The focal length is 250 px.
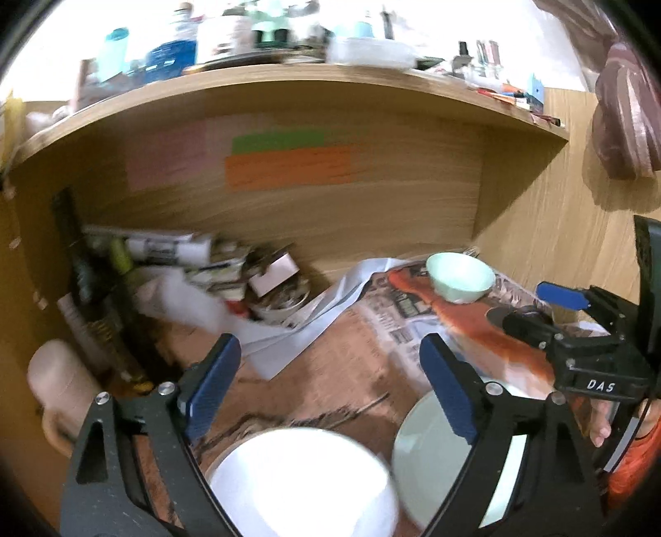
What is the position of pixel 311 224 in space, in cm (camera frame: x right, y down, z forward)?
(-3.1, -7.2, 43.2)

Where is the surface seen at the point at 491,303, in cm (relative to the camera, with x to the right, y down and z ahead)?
(31.1, 7.1, 41.3)

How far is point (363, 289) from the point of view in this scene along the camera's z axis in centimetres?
47.3

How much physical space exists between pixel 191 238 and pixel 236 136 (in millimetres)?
176

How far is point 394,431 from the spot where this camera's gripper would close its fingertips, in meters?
0.181

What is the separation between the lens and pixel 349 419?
24.3cm

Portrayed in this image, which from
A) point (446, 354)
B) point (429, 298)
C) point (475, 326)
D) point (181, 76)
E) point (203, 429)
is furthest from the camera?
point (429, 298)

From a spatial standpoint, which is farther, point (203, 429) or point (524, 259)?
point (524, 259)

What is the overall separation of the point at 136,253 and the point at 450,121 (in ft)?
1.841

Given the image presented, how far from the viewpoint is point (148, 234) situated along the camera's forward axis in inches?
9.55

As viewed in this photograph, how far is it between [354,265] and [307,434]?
339 mm

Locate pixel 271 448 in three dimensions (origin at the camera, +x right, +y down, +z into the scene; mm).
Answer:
(-46, 143, 158)

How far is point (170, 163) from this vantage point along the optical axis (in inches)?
12.42

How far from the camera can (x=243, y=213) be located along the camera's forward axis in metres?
0.391

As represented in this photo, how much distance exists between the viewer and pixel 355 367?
31.3 cm

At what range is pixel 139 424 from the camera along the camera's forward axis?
0.051 meters

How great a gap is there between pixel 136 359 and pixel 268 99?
0.320 m

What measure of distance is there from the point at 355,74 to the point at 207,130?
265 millimetres

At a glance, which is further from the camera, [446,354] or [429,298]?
[429,298]

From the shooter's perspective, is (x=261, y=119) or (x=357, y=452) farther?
(x=261, y=119)

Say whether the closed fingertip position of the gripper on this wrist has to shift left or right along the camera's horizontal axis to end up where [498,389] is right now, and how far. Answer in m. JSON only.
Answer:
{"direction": "right", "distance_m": 0.057}

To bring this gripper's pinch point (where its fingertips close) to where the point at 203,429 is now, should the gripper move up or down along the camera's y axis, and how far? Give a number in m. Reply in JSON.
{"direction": "down", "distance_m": 0.021}

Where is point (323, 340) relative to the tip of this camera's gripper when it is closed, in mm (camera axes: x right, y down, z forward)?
(-9, 73, 229)

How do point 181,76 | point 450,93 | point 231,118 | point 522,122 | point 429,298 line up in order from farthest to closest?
point 429,298
point 231,118
point 522,122
point 450,93
point 181,76

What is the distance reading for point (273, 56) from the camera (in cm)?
13.7

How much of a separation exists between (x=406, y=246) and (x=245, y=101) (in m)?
0.404

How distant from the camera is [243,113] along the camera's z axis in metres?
0.314
